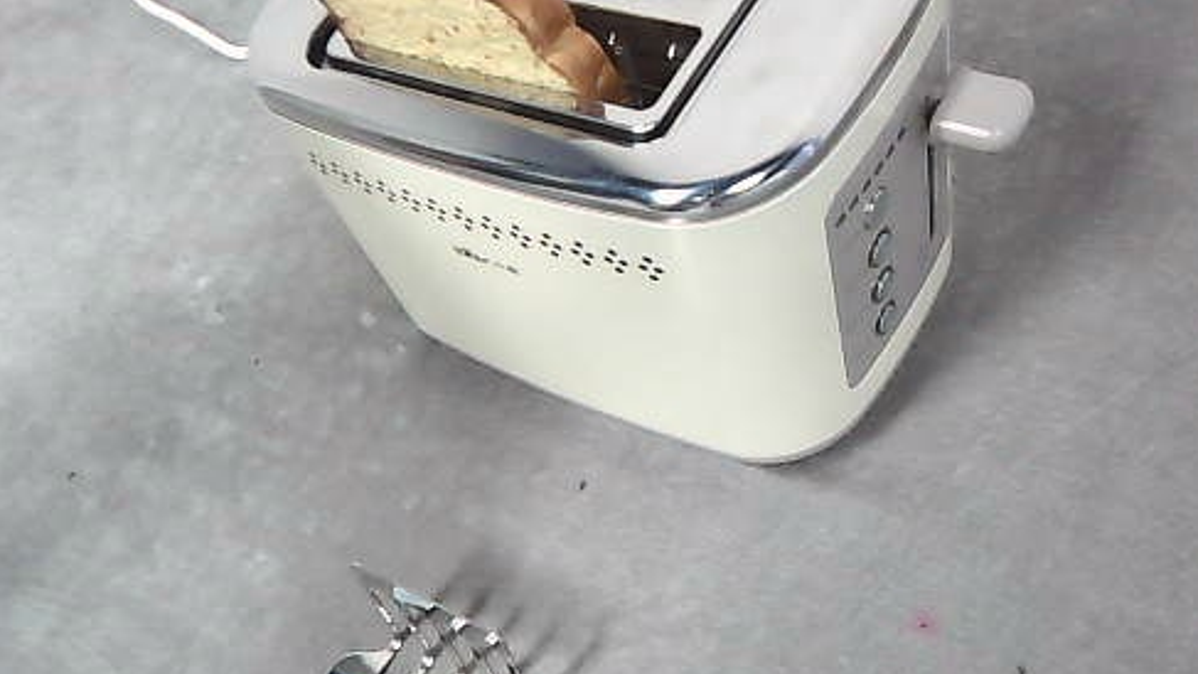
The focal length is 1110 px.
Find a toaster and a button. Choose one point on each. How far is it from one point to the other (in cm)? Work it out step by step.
Toaster: pixel (707, 257), depth ~ 34.4 cm
Button: pixel (874, 202), depth ~ 36.3 cm
Offset in the image plane ~ 6.2 cm
Depth offset = 36.3 - 34.4 = 1.9 cm
Straight-line distance = sqrt(offset in the image plane**2 + depth offset**2) = sqrt(6.2**2 + 1.9**2) = 6.5 cm
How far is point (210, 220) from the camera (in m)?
0.673
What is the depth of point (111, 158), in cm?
73.3
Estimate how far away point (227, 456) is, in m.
0.584
